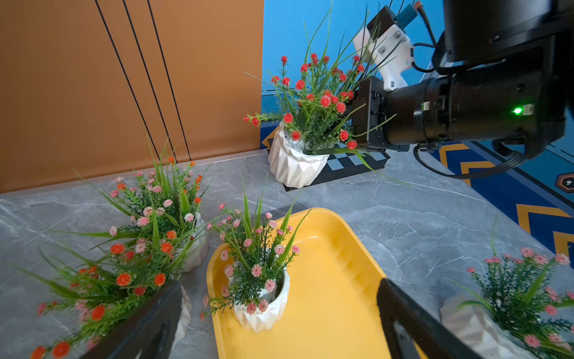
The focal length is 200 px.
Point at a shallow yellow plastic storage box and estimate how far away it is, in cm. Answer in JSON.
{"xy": [329, 323], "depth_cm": 31.9}
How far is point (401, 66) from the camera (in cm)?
22.1
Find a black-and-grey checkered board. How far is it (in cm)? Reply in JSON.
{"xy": [345, 165], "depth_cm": 53.0}
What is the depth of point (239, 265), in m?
0.25
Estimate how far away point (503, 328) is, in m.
0.27
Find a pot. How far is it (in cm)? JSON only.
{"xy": [296, 168], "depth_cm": 29.1}
